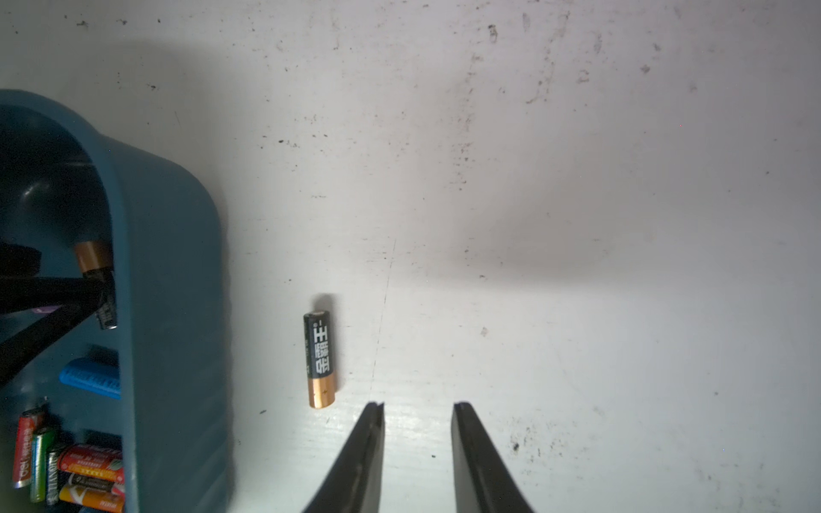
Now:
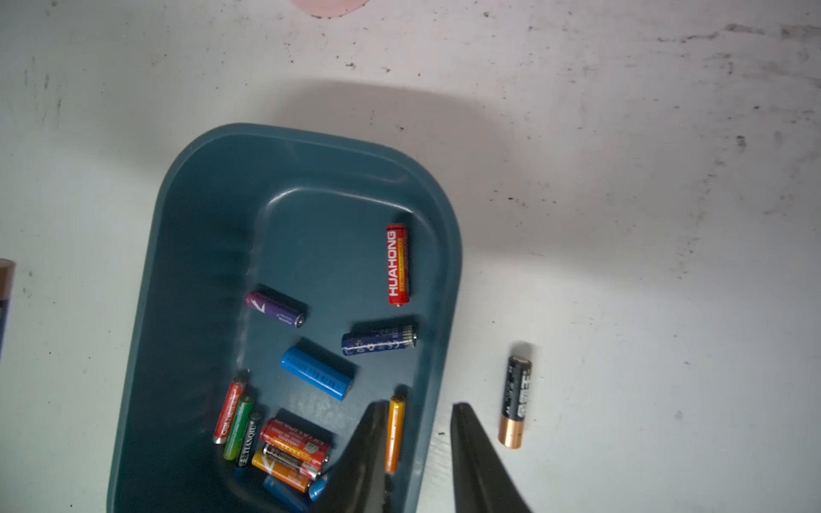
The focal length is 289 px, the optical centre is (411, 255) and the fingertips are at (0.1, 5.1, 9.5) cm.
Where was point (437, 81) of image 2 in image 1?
[179, 24]
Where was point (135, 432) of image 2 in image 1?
out of view
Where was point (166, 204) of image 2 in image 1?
out of view
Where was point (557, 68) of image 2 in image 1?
out of view
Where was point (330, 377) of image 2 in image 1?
[115, 380]
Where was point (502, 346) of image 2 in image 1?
[303, 304]
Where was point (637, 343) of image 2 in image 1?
[433, 268]
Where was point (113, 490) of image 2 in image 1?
out of view
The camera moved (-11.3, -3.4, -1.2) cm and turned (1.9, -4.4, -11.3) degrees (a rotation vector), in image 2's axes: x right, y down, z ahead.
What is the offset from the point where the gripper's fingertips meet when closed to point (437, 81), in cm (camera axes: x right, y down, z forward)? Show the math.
Same point in image 1: (179, 24)
Lens distortion: small
With the camera's turn undone = (179, 24) rotated by (-1.9, 4.4, 11.3) degrees = (263, 15)
Parallax in x = 263 - 437 = -174 px
Pixels from centre = 263 - 411 = -148 px
Depth = (focal length * move right - pixels from centre * move ahead) / parallax = (289 * (-11.3) - (-148) * (-1.2)) / (-174) = (-3265.7 - 177.6) / (-174) = -3443.3 / (-174) = 19.8 cm
Right of the camera: about 1.8 cm
Down from the camera: about -11.2 cm
From the fingertips = (right, down, depth) - fingertips = (1.8, -11.2, 19.8) - (0.1, 5.1, 9.5) = (1.7, -16.3, 10.3) cm
Between the fingers? no
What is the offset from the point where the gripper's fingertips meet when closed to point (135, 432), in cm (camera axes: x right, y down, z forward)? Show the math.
Same point in image 1: out of view, so can't triangulate
Estimated depth: about 16.1 cm
Right of the camera: about -15.5 cm
Down from the camera: about 9.3 cm
From the fingertips = (right, down, depth) - fingertips = (-15.5, 9.3, 16.1) - (0.1, 5.1, 9.5) = (-15.6, 4.2, 6.6) cm
Between the fingers? no
